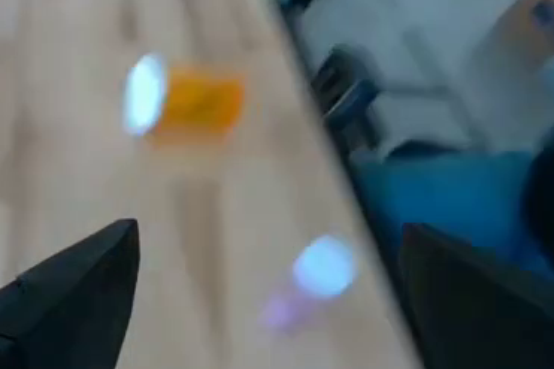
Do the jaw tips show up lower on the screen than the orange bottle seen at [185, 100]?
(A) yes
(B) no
(A)
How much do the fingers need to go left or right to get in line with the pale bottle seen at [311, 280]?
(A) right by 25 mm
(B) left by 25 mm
(A)
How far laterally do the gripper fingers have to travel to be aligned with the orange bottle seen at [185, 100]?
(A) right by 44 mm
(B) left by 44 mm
(B)
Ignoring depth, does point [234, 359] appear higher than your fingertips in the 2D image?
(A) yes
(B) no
(B)
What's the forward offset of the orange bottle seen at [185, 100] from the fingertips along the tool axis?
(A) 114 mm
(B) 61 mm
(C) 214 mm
(C)
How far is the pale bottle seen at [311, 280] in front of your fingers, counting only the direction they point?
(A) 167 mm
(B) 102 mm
(B)
